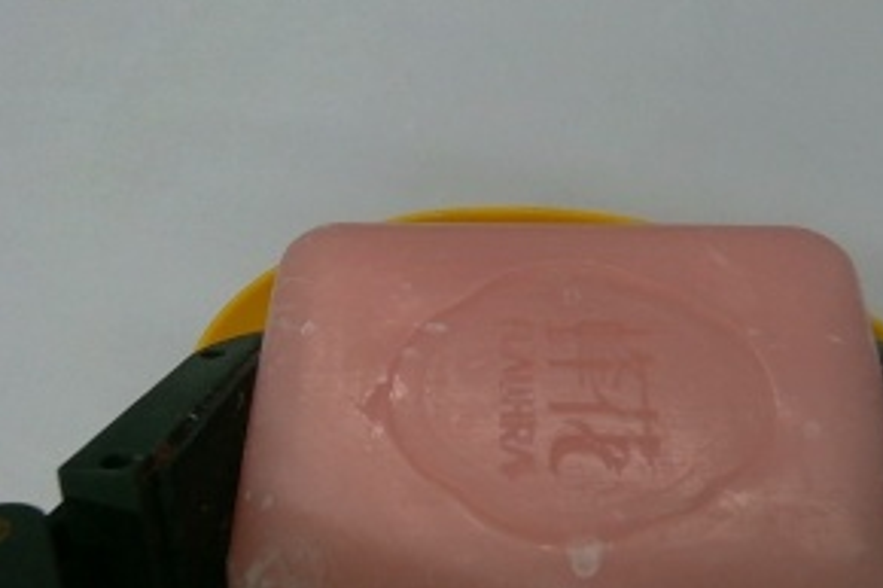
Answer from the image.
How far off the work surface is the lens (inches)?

6.3 in

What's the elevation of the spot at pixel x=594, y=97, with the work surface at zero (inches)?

0.0 in

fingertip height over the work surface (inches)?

2.1 in

